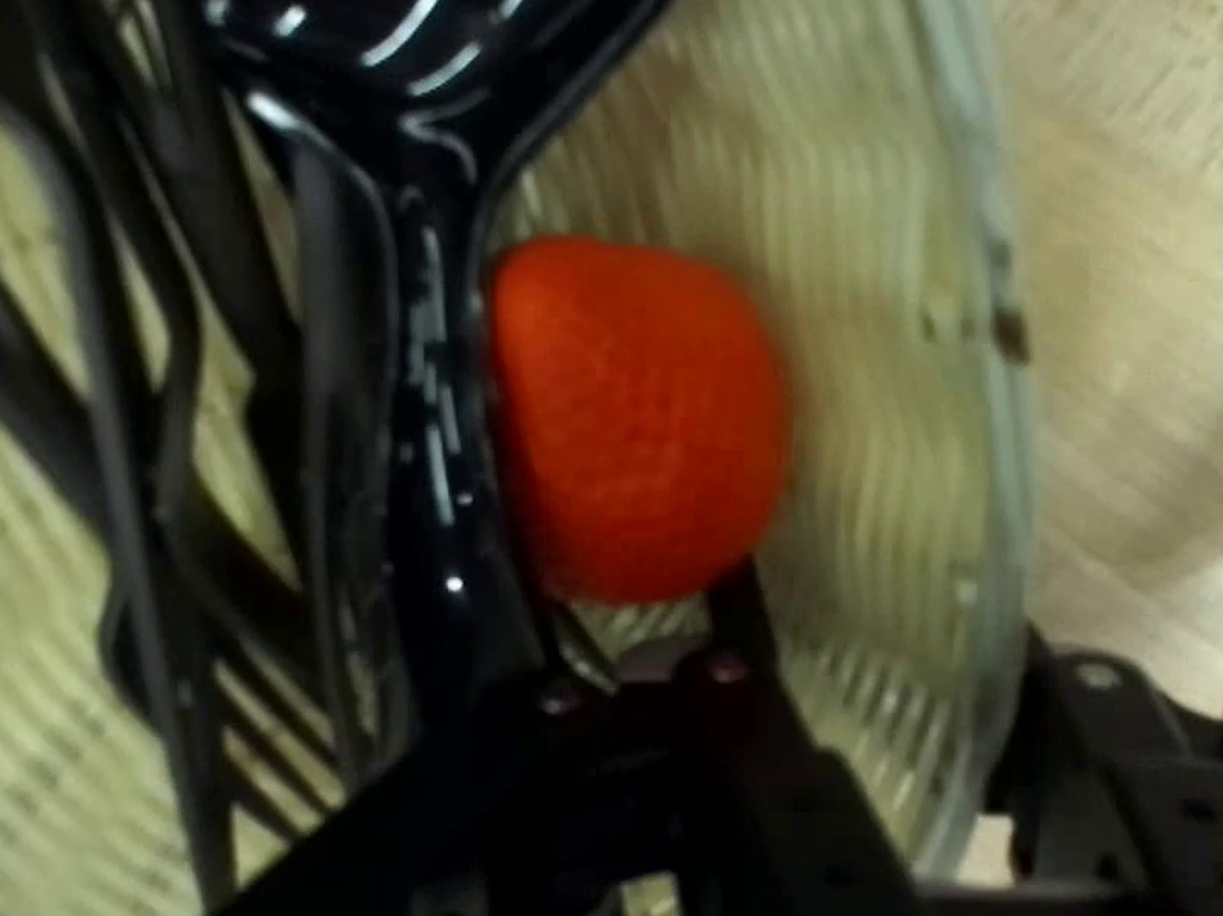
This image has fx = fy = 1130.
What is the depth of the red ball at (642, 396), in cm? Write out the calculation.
True size ≈ 4.6 cm
Edges: (626, 245), (665, 602)
Size in the image = √((665 − 626)² + (602 − 245)²) = 359 px
Depth = focal length × true size ÷ size in the image = 1130 × 4.6 ÷ 359 = 14.5 cm
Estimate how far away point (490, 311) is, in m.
0.132
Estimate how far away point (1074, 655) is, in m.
0.132
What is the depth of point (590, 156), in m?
0.163
